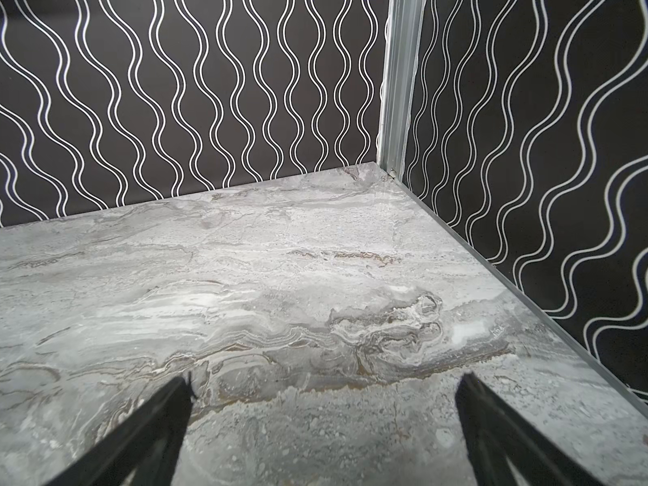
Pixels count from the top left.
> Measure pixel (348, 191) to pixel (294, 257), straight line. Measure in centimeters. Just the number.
15.6
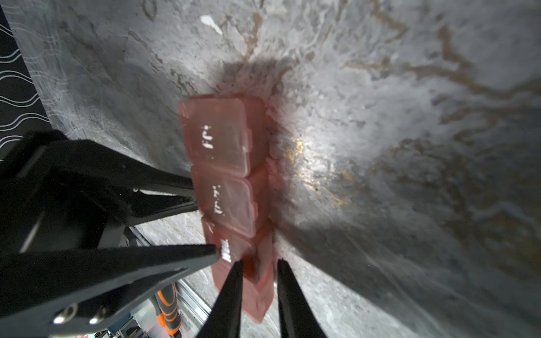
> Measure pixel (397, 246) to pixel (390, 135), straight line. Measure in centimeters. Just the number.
4.1
